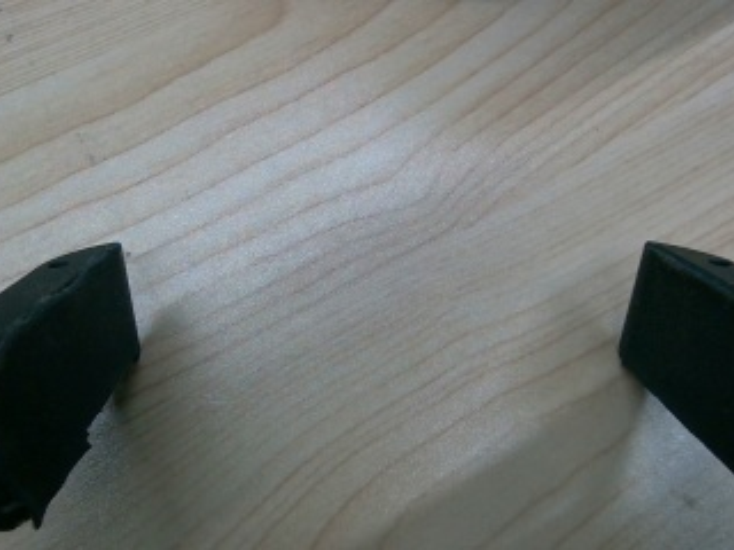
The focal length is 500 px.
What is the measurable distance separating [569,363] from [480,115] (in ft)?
0.197

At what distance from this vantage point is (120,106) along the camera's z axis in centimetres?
11.5

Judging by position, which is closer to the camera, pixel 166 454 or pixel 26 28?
pixel 166 454

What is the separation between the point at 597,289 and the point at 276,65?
0.296 ft

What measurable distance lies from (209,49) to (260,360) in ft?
0.264

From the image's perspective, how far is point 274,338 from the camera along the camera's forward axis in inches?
3.79

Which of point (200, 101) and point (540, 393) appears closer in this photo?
point (540, 393)

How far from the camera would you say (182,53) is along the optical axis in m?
0.121

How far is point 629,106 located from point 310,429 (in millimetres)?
106

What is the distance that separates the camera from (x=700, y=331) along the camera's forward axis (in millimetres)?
71

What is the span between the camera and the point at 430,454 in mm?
90

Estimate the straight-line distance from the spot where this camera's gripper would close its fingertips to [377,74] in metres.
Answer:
0.052

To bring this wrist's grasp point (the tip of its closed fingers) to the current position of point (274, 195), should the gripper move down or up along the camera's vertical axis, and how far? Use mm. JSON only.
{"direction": "up", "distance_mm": 19}

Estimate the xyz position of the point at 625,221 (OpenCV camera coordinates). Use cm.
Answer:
(5.6, -1.2, 11.0)

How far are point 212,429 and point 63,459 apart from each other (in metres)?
0.028

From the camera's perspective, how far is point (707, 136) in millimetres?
120

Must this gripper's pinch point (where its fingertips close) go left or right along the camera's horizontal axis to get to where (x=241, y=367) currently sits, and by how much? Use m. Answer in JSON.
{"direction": "left", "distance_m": 0.029}

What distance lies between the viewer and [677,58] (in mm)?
129

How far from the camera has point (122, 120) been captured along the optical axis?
0.113 m

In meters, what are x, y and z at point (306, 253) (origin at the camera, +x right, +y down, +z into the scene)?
(-0.013, -0.005, 0.103)

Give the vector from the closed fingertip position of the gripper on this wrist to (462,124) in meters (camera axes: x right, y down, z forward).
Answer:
(0.017, -0.037, 0.006)

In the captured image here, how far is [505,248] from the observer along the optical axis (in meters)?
0.106

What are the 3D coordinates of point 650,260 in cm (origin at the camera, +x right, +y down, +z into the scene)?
(4.4, -0.2, 7.9)

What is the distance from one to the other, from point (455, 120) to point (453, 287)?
0.042 meters
